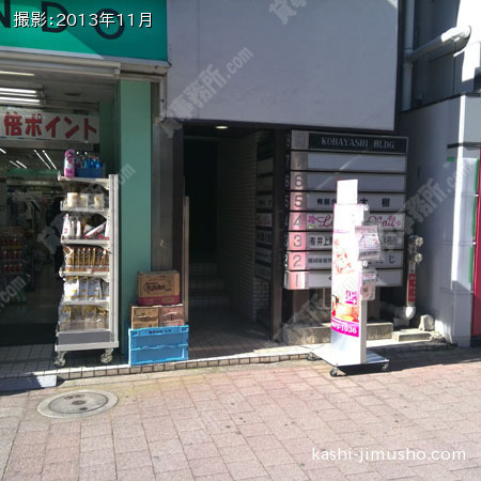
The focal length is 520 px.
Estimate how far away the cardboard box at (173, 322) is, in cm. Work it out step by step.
Edges: (159, 324), (184, 322)
Real size ~ 23.1 cm
Size in the image = sqrt((184 - 159)**2 + (324 - 322)**2) = 25 px
Distance from the camera = focal length * real size / size in the image = 520 * 23.1 / 25 = 480.5 cm
